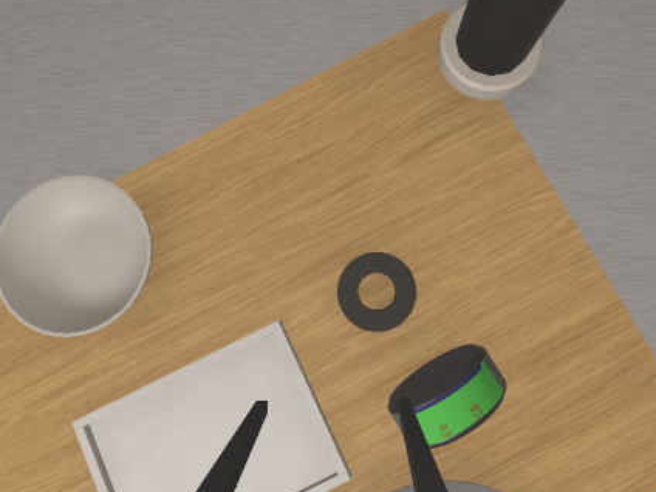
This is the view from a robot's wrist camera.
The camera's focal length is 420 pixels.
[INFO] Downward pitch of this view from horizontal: 82 degrees
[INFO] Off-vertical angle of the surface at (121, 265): 90 degrees
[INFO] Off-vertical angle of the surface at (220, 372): 89 degrees
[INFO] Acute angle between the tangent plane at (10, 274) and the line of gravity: 25 degrees
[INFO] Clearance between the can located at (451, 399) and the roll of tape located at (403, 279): 40 millimetres
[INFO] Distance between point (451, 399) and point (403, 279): 106 millimetres
